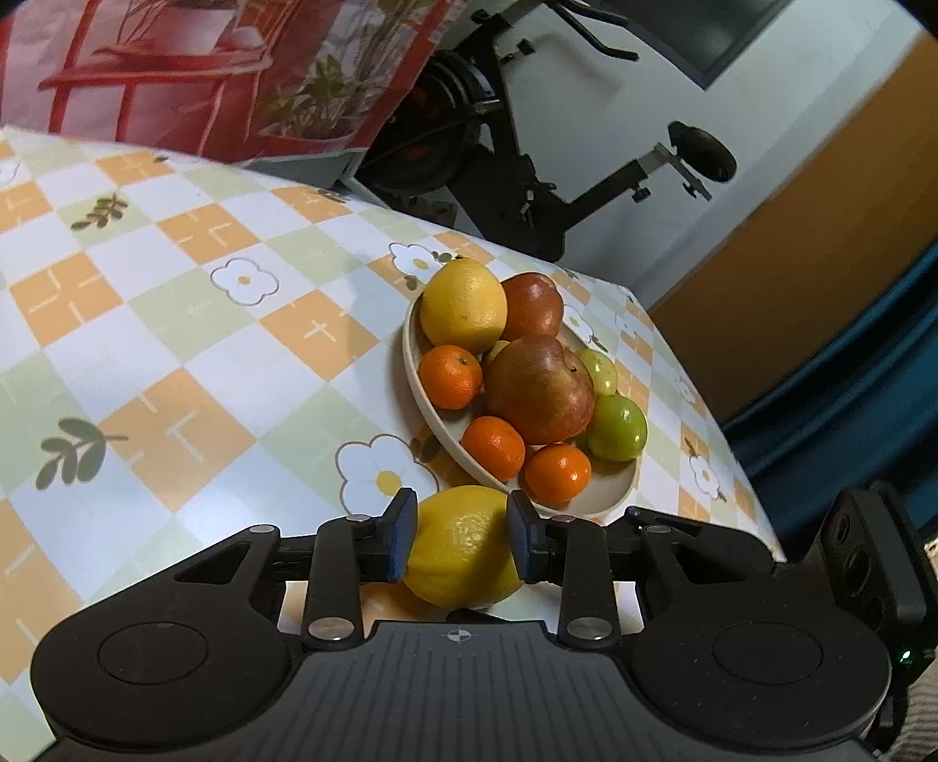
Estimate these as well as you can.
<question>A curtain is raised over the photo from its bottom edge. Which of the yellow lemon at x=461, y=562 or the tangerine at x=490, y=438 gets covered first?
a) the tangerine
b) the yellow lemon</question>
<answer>b) the yellow lemon</answer>
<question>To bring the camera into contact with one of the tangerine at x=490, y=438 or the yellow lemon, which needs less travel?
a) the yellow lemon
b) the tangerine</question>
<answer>a) the yellow lemon</answer>
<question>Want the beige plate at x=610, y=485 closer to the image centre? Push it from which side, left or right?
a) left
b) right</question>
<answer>b) right</answer>
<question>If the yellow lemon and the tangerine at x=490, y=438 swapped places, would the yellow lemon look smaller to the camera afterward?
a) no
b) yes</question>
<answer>b) yes</answer>
